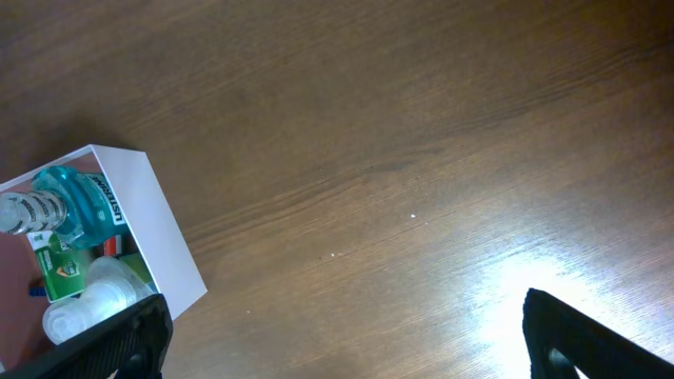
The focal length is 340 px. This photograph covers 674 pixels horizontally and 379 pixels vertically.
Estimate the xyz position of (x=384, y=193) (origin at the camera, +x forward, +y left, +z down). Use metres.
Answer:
(0.418, -0.062, 0.006)

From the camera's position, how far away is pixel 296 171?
16.50 inches

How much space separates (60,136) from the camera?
0.424m

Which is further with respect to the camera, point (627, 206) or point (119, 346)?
point (627, 206)

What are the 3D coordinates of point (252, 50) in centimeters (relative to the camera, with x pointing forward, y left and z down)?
(41.7, 10.0, -17.0)

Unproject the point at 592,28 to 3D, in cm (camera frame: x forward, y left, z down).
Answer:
(40.8, -31.2, -19.3)

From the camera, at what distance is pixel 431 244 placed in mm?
418

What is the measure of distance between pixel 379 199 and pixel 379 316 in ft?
0.475

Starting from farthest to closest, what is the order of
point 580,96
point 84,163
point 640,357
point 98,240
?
point 580,96, point 84,163, point 98,240, point 640,357

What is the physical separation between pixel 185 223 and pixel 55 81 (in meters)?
0.242

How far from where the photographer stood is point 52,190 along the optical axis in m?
0.284

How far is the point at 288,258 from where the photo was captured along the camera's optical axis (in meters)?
0.422

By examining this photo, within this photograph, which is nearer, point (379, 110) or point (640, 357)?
point (640, 357)

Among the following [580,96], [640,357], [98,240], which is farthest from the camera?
[580,96]

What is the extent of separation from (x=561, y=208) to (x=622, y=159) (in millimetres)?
95

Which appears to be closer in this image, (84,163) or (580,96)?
(84,163)

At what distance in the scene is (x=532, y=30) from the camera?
41.0 cm

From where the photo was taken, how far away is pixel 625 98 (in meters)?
0.409

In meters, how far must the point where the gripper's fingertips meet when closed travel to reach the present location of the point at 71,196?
0.296

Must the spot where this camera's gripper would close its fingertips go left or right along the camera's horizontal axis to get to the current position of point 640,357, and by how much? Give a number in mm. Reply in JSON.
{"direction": "right", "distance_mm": 55}

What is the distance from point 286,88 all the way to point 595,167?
1.272 feet

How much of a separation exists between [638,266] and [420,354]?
0.941ft

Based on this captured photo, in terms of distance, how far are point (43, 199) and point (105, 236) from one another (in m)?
0.064

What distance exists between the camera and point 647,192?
0.411 metres

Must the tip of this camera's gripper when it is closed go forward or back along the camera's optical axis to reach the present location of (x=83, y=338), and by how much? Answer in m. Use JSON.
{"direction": "back", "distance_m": 0.026}

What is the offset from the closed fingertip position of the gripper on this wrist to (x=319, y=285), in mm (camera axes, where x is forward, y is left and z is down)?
(327, 17, 85)

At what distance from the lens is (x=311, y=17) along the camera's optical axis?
41.5 centimetres
